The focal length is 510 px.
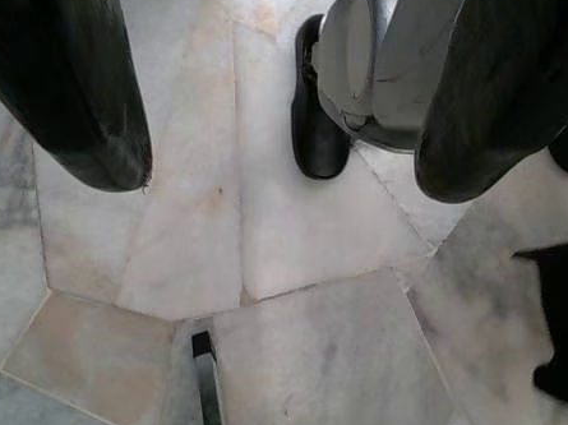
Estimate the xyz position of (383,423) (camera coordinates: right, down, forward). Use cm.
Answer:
(12.0, 25.4, 61.1)

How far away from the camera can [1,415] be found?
1.897ft

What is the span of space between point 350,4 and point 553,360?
52.2 centimetres

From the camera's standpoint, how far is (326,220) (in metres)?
0.621

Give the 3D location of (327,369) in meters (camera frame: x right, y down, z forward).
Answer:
(0.052, 0.188, 0.611)

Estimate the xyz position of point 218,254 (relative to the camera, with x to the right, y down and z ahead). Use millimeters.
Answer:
(-77, 50, 610)

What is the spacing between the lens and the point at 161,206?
1.995 feet

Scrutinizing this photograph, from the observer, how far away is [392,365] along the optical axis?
24.29 inches

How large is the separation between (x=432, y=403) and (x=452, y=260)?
0.576 feet

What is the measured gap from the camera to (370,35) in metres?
0.295

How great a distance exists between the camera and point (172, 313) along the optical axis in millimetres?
601

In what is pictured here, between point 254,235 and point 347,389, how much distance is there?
0.217m

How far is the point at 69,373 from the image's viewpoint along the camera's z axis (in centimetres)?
58.7

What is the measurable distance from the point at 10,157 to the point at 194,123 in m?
0.219

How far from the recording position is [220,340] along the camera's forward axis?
604mm

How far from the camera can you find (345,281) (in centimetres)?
61.9

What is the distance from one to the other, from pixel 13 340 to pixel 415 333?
1.562ft

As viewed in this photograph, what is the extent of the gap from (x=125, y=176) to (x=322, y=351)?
55.3 cm
